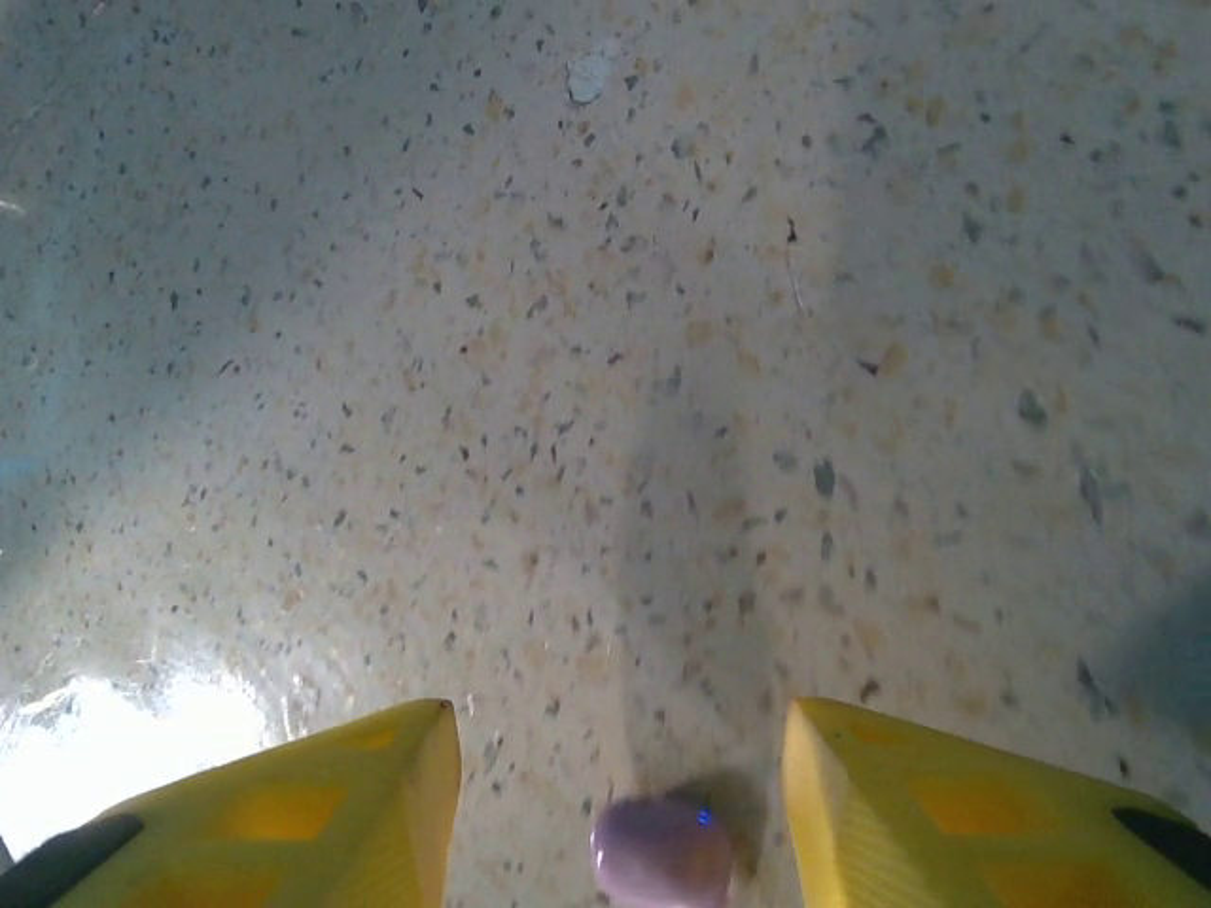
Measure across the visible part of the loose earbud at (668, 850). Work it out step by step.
True size ≈ 2.2 cm
Opposite edges: (593, 850), (731, 850)
Apparent size = 731 - 593 = 138 px
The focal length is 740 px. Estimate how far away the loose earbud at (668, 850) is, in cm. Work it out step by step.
Depth = focal length · true size / apparent size = 740 · 2.2 / 138 = 11.8 cm
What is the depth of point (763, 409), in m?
0.106
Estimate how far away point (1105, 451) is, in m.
0.086
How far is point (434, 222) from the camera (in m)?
0.133
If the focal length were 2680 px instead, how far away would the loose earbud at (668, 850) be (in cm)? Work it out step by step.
Depth = focal length · true size / apparent size = 2680 · 2.2 / 138 = 42.7 cm
